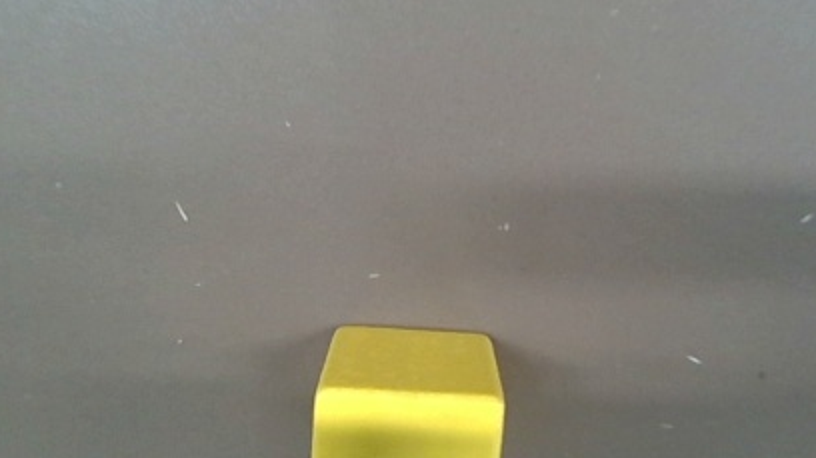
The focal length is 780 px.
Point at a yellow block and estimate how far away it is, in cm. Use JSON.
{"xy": [409, 409], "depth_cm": 20.2}
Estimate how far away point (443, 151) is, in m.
0.233
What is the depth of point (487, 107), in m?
0.230
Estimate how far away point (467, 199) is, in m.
0.236
